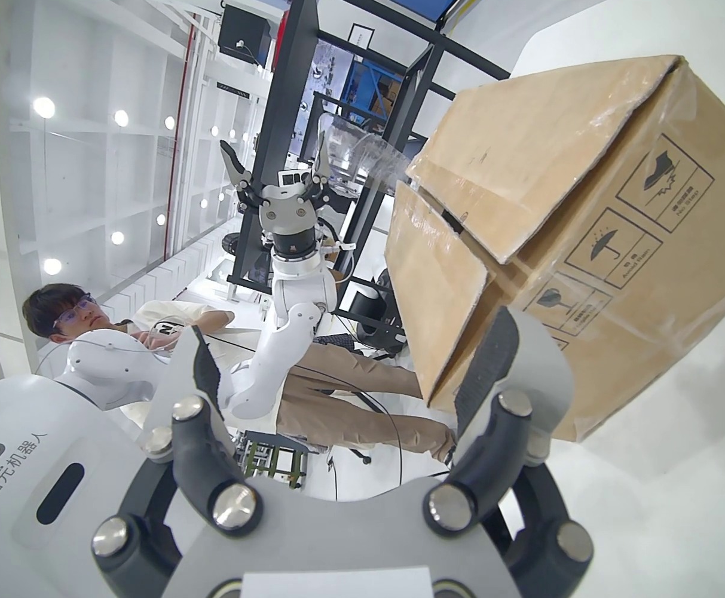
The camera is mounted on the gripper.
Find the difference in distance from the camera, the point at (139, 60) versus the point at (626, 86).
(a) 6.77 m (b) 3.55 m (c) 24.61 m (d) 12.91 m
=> b
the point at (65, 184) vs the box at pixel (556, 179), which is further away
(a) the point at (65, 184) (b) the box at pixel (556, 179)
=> a
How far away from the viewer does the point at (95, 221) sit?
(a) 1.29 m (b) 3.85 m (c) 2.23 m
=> b
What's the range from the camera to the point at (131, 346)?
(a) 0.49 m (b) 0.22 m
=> a
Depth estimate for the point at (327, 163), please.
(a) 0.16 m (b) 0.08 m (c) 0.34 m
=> c
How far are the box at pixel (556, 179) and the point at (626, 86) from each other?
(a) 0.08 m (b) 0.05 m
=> b
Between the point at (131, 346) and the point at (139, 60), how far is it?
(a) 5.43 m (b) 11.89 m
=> a
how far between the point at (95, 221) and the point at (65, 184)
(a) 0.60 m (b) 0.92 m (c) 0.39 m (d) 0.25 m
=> a
